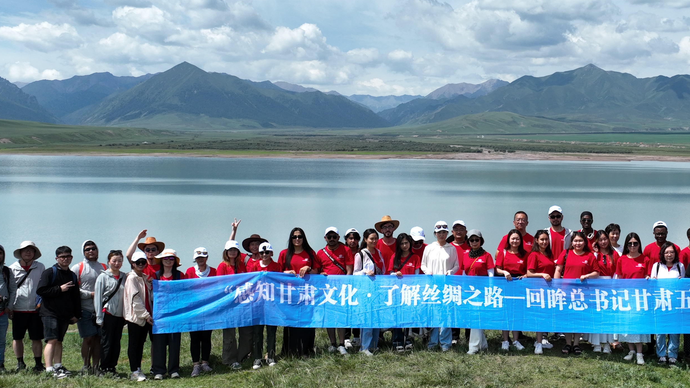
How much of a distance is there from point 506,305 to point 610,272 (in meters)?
1.80

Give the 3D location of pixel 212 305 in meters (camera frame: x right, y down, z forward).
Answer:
(-1.98, 1.76, 12.63)

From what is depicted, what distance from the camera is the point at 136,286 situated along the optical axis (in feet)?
39.2

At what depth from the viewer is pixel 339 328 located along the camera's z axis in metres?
13.3

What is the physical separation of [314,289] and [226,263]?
1.51 m

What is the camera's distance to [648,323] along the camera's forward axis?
11.5m

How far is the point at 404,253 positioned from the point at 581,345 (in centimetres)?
337

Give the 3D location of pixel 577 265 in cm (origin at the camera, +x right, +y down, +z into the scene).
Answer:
(381, 118, 1226)

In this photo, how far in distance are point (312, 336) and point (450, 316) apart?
2225 mm

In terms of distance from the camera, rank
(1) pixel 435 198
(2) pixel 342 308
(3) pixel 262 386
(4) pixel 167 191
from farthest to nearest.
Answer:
(4) pixel 167 191, (1) pixel 435 198, (2) pixel 342 308, (3) pixel 262 386

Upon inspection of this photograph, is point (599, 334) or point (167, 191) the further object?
point (167, 191)

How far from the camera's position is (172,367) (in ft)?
40.1

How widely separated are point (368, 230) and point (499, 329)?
2665 millimetres

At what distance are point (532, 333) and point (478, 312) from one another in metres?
1.59

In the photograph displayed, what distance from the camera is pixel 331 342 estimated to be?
521 inches

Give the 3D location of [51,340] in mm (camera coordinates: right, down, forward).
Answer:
(-4118, 2130, 12099)

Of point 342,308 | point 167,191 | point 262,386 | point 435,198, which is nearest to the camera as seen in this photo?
point 262,386

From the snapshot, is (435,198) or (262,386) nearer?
(262,386)

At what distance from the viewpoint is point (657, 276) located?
11.8 metres

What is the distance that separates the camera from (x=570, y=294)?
1214 centimetres

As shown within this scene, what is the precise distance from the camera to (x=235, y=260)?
13060mm

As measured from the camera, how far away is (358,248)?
42.3 ft

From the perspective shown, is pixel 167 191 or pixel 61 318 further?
pixel 167 191
